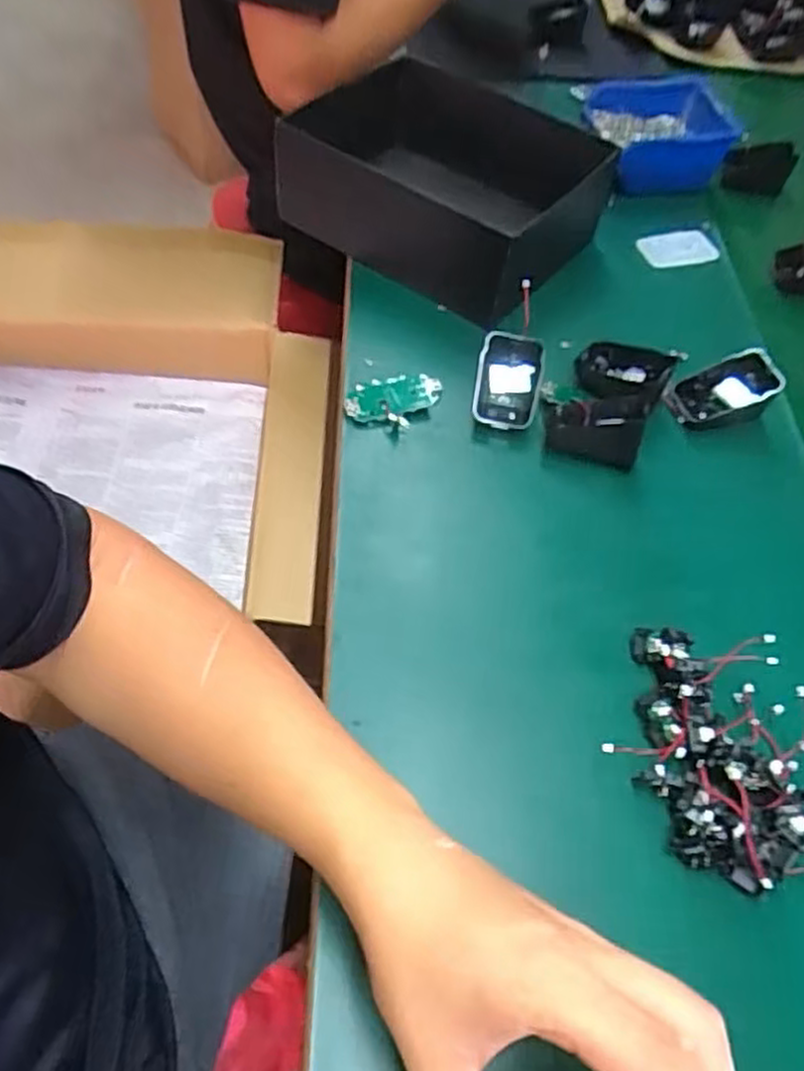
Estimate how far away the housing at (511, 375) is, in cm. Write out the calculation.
Opposite edges: (515, 334), (501, 431)
Real size ≈ 7.2 cm
Size in pixels = sqrt((515 - 501)^2 + (431 - 334)^2) = 98 px
Focal length ≈ 750 px
Distance = focal length * real size / size in pixels = 750 * 7.2 / 98 = 55.1 cm
